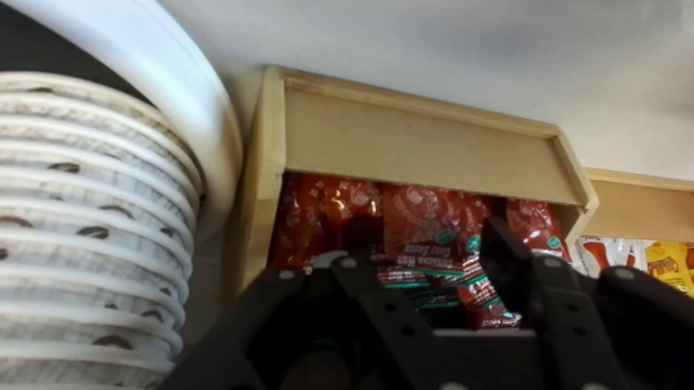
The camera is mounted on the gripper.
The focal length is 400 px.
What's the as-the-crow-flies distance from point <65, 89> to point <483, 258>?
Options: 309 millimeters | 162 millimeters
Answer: 162 millimeters
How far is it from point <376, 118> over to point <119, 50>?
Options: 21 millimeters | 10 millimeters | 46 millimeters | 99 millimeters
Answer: 99 millimeters
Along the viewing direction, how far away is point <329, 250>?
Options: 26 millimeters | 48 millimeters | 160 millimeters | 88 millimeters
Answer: 160 millimeters
